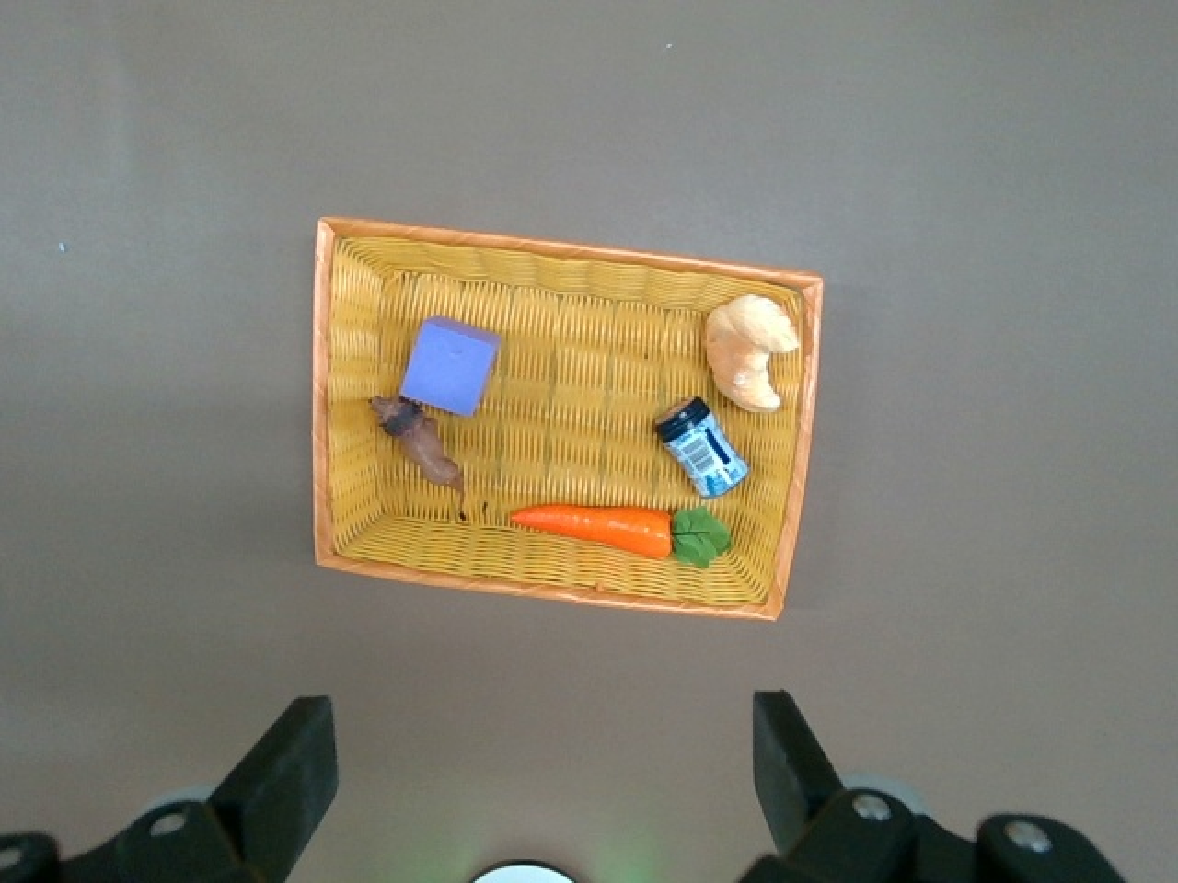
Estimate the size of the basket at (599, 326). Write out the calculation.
True span ≈ 39.6 cm
Edge pixels: (314, 393), (809, 450)
Apparent span = sqrt((809 - 314)^2 + (450 - 393)^2) = 498 px
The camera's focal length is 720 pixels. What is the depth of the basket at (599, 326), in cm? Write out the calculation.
Depth = focal length * true span / apparent span = 720 * 39.6 / 498 = 57.3 cm
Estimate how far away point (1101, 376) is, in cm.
61.7
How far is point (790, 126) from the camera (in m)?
0.589
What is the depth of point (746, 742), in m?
0.679
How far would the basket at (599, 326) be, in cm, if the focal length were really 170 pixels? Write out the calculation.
Depth = focal length * true span / apparent span = 170 * 39.6 / 498 = 13.5 cm
